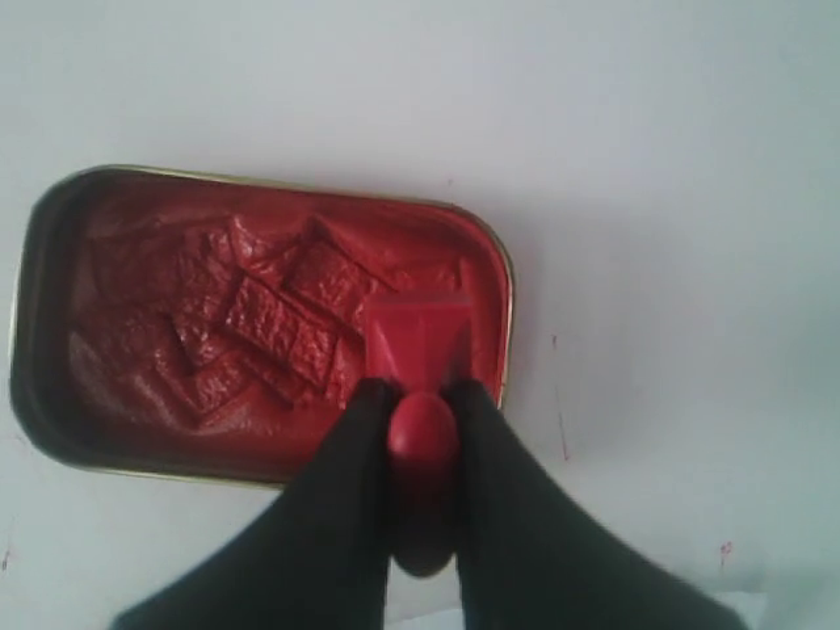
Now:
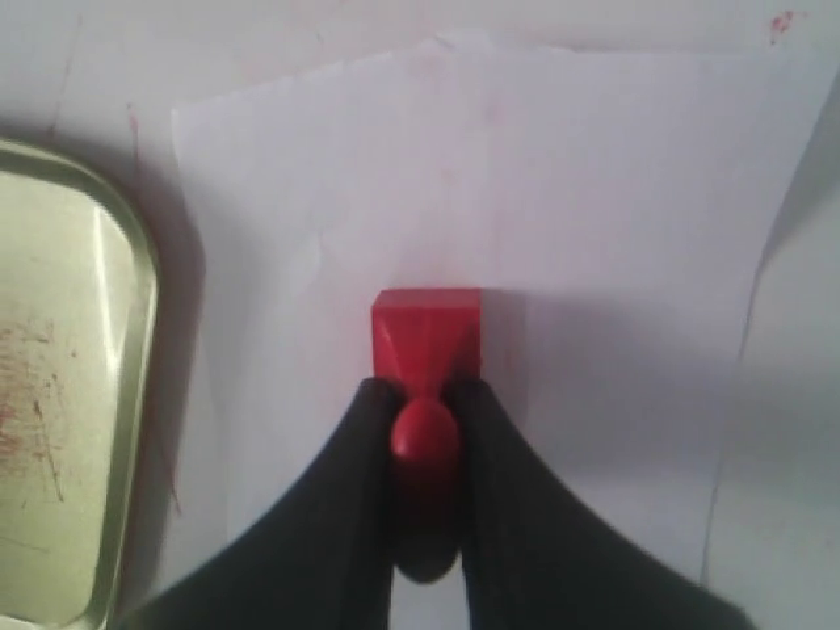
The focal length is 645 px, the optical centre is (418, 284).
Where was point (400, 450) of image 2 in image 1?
moved
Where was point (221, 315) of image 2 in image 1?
out of view
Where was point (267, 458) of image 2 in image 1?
out of view
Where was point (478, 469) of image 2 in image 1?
on the gripper
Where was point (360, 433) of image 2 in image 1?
on the gripper
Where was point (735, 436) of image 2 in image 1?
out of view
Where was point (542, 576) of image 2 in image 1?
on the gripper
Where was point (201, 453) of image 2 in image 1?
out of view
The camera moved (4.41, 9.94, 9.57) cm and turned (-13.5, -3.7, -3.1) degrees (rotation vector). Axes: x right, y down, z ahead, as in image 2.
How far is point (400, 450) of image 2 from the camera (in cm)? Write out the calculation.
Match in image 1: it moved, so can't triangulate
Estimated depth ≈ 9.7 cm
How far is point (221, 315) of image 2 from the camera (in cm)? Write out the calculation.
Match in image 1: out of view, so can't triangulate
Estimated depth ≈ 13.1 cm
